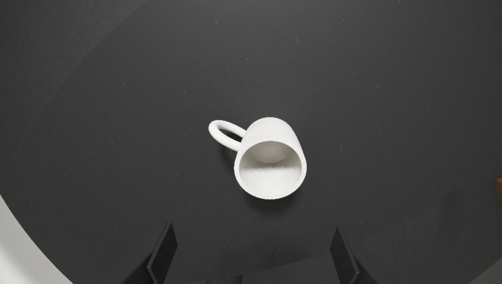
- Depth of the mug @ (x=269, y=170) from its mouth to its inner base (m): 0.072 m
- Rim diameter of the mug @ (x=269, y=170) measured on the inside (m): 0.065 m
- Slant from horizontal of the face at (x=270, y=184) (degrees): 89 degrees
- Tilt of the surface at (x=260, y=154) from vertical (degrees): 90 degrees
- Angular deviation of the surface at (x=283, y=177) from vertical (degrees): 1 degree
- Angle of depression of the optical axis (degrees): 67 degrees
